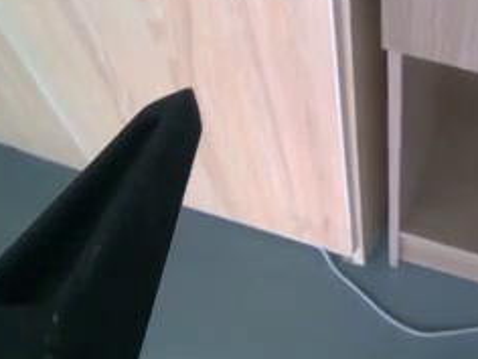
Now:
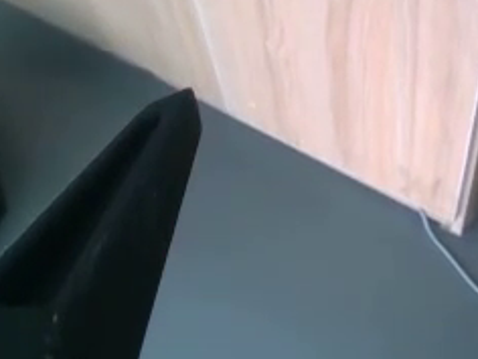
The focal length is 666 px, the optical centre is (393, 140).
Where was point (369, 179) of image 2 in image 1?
[259, 225]
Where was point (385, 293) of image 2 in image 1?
[294, 339]
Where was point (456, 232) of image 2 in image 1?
[359, 262]
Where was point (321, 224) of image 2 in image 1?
[217, 277]
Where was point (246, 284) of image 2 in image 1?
[144, 358]
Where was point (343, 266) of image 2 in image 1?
[246, 319]
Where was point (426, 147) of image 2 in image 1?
[305, 188]
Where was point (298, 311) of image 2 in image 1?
out of view
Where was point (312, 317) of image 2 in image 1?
out of view
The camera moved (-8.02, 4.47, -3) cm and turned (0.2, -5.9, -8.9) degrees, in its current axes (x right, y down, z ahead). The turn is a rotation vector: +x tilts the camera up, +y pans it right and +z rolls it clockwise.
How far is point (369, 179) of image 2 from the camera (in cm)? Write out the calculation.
In image 1: (259, 225)
Lens distortion: small
With the camera's turn undone = (259, 225) rotated by (-0.2, 5.9, 8.9) degrees = (317, 210)
Shift in x = 317 - 369 = -52 px
Pixels from centre = 317 - 393 = -76 px
Depth = (focal length · move right - pixels from centre · move ahead) / shift = (666 · (-8.02) - (-76) · (-3)) / (-52) = (-5341.32 - 228) / (-52) = -5569.32 / (-52) = 107.1 cm
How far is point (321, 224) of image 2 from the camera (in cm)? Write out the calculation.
In image 1: (217, 277)
Lens distortion: small
With the camera's turn undone = (217, 277) rotated by (-0.2, 5.9, 8.9) degrees = (270, 253)
Shift in x = 270 - 321 = -51 px
Pixels from centre = 270 - 393 = -123 px
Depth = (focal length · move right - pixels from centre · move ahead) / shift = (666 · (-8.02) - (-123) · (-3)) / (-51) = (-5341.32 - 369) / (-51) = -5710.32 / (-51) = 112.0 cm
